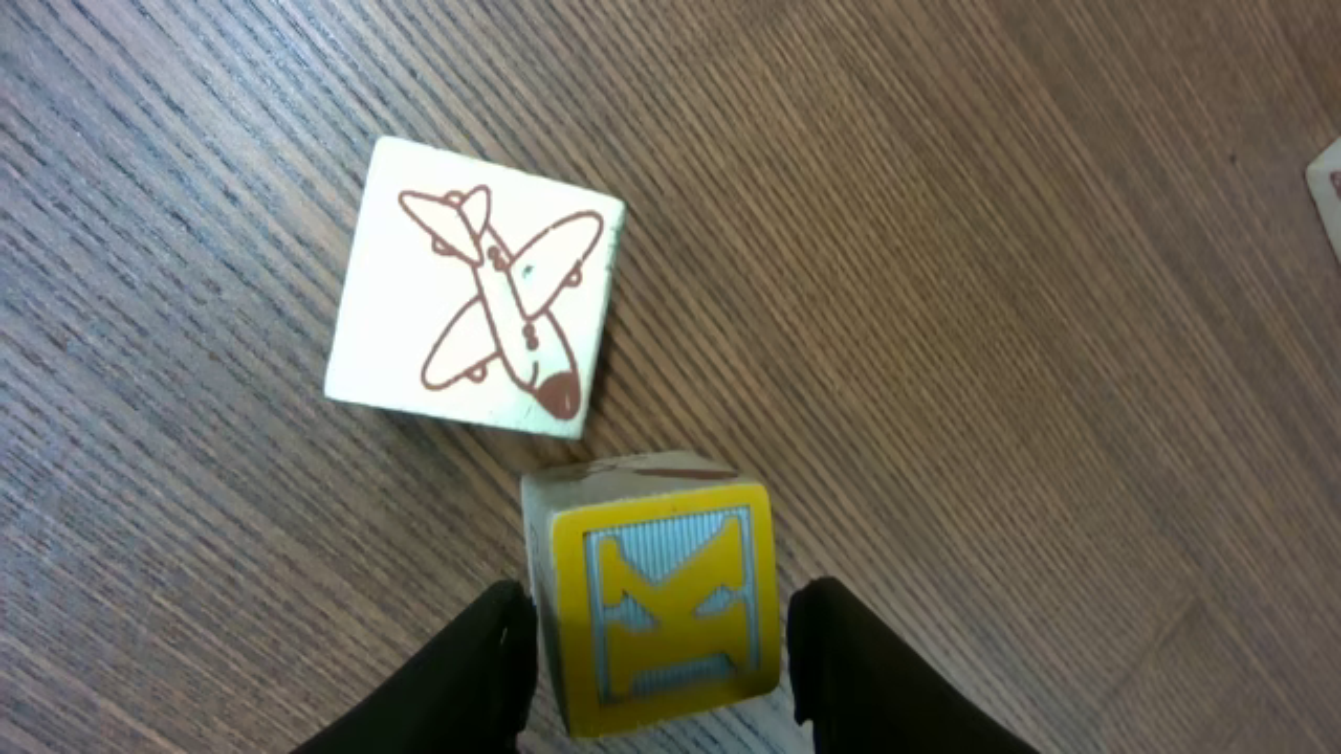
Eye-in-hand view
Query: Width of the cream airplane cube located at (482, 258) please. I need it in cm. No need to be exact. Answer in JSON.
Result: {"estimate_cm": 3}
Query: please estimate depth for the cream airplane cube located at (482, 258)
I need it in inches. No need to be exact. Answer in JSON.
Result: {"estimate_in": 3}
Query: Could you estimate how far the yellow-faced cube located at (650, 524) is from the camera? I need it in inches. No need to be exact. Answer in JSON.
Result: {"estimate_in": 3}
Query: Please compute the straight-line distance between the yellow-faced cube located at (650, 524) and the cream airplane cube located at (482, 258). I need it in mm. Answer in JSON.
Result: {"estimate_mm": 37}
